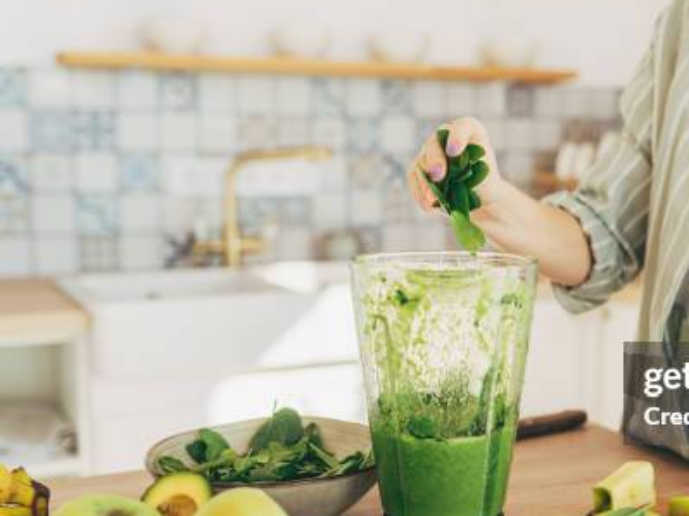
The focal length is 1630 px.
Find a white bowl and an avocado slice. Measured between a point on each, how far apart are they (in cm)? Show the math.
White bowl: pixel (297, 490), depth ≈ 122.3 cm
Avocado slice: pixel (178, 497), depth ≈ 115.7 cm
Difference across the image ≈ 7.5 cm
Depth difference = 122.3 − 115.7 = 6.6 cm
Distance = √(difference across the image² + depth difference²) = √(7.5² + 6.6²) = 10.0 cm
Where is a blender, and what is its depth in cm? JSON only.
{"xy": [442, 397], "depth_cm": 117.1}
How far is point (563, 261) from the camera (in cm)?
163.8
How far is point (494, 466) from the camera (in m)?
1.198
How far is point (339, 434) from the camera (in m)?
1.348
